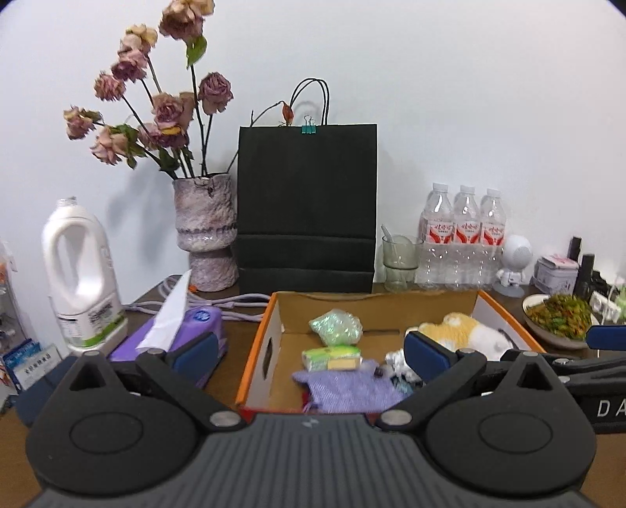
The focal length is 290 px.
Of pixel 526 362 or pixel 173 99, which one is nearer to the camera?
pixel 526 362

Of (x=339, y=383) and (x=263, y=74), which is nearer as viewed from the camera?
(x=339, y=383)

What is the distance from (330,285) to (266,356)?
0.799 feet

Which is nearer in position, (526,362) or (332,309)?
(526,362)

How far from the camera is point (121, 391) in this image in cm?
6.0

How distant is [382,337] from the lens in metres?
0.43

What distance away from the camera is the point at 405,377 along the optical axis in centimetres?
30.0

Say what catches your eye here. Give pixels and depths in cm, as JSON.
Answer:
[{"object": "green pack", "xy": [331, 358], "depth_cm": 33.2}, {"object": "purple knitted pouch", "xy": [348, 386], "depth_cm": 27.3}, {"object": "purple tissue box", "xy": [183, 332], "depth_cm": 31.5}, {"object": "white jug", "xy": [80, 273], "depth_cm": 34.2}, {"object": "yellow-and-white plush toy", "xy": [462, 335], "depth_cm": 33.2}, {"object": "black paper bag", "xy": [307, 206], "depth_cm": 51.5}]

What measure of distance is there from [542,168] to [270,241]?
0.66 metres

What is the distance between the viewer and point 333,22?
0.48m

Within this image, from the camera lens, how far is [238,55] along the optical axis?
526mm

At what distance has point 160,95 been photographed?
1.238 feet

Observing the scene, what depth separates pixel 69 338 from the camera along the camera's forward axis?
0.32 meters

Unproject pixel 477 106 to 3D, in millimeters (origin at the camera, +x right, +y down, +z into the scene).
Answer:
(364, -342, 497)

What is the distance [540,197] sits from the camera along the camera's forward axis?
535 mm

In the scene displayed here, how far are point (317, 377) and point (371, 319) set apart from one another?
0.17m

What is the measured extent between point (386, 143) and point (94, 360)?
1.992 ft

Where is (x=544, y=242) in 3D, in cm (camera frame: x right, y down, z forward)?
(59.1, -5.0, 56.9)
